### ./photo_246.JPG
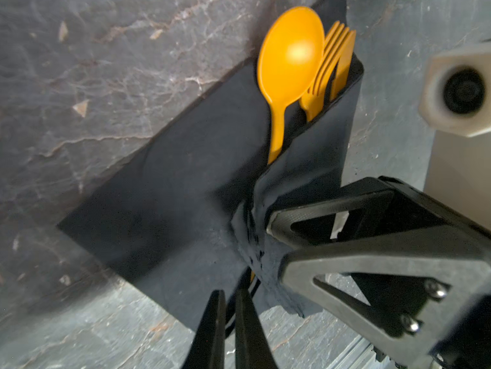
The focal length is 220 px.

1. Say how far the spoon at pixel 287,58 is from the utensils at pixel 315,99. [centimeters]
3.4
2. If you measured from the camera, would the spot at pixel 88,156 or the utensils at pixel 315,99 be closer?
spot at pixel 88,156
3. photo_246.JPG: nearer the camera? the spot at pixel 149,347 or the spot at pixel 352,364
spot at pixel 149,347
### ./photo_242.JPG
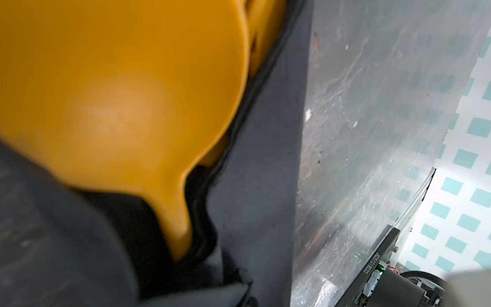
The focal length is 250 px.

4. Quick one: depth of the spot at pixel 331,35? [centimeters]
9.8
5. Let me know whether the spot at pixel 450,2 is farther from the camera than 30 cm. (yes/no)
No
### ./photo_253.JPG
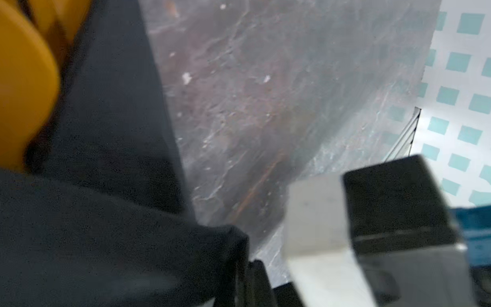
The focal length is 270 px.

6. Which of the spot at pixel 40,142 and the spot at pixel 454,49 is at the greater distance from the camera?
spot at pixel 454,49
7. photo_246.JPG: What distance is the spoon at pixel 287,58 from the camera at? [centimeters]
11.7
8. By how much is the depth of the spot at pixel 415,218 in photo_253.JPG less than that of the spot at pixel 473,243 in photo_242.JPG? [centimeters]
45.1
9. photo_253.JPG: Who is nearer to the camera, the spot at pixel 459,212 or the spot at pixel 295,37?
spot at pixel 459,212
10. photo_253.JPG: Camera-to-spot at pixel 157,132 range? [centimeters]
10.1
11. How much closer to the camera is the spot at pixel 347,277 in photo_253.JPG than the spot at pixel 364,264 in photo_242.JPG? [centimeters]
25.1
